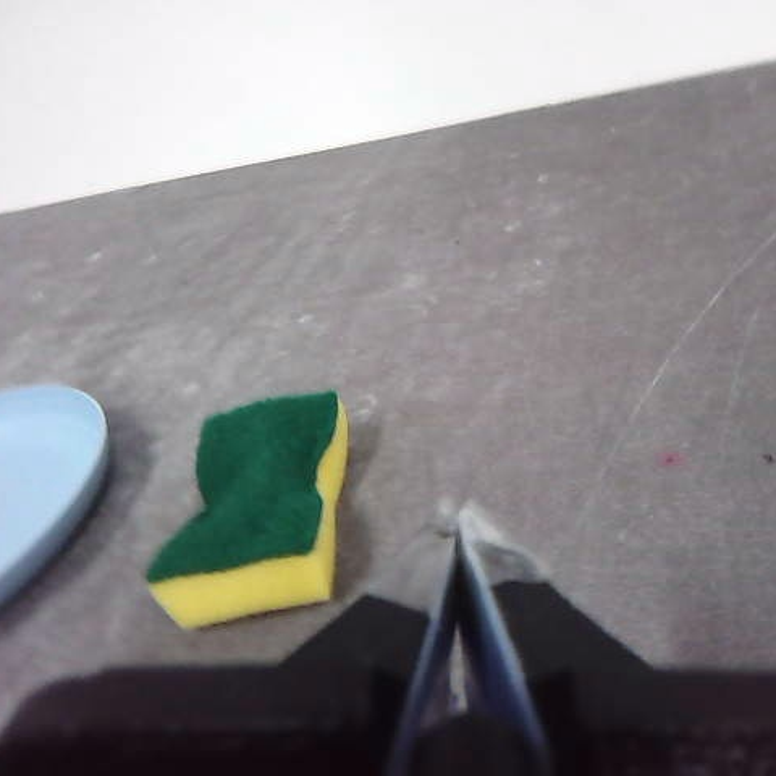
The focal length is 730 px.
After a 21 inches push forward along its pointing axis, is the end effector still shy of the plate near <20, 453>? Reply YES or NO.

NO.

How far must I translate sideways so my jaws align with the plate near <20, 453>, in inches? Tell me briefly.

For the plate near <20, 453>: 9.9 inches left.

